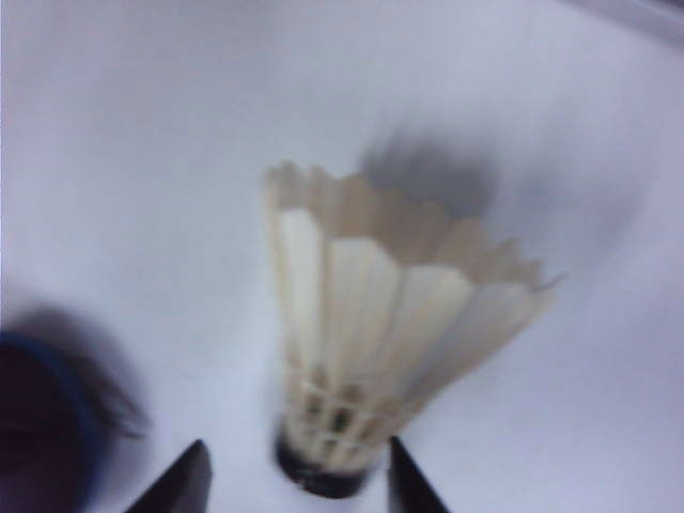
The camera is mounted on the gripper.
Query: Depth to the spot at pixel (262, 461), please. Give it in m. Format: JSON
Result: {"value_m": 0.14}
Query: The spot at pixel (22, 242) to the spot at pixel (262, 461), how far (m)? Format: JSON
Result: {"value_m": 0.09}
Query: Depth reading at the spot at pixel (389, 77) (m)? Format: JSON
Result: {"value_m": 0.13}
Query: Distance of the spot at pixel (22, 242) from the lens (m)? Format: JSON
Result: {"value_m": 0.14}
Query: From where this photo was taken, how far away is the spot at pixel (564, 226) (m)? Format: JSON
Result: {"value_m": 0.13}
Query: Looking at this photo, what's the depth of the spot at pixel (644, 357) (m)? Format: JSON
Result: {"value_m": 0.13}
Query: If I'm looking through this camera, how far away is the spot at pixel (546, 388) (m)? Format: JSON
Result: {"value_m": 0.14}
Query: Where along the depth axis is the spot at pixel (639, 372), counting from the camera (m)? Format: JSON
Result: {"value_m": 0.13}
